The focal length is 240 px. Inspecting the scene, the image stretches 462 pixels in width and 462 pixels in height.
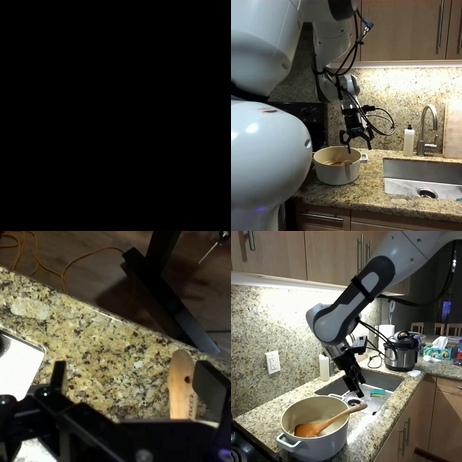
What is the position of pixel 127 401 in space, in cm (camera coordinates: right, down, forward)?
(1.6, 7.9, 34.0)

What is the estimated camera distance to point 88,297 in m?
1.232

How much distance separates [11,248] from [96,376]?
1.220 meters

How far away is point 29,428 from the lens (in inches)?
4.33

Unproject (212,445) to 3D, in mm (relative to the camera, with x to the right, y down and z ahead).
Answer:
(30, 31, 78)

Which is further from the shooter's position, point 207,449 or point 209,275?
point 209,275

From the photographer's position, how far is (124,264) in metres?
1.262

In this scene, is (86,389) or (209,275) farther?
(209,275)

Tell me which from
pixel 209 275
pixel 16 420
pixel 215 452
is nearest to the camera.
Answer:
pixel 215 452

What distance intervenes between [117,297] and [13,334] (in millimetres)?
936

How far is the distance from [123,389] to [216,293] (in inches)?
43.32

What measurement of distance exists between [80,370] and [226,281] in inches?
46.37

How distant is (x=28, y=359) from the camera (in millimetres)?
500

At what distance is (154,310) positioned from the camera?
123.6 cm

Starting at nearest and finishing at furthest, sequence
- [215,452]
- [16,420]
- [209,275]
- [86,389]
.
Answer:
[215,452] < [16,420] < [86,389] < [209,275]

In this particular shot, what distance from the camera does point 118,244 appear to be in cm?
128.4

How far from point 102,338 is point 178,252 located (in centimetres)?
111.5

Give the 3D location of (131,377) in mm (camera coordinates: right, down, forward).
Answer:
(22, 44, 345)

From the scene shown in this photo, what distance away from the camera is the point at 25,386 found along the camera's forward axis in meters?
0.492

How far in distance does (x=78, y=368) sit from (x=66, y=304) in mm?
99

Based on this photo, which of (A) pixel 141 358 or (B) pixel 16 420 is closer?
(B) pixel 16 420

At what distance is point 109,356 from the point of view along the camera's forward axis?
347 millimetres

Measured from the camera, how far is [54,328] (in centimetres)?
35.0
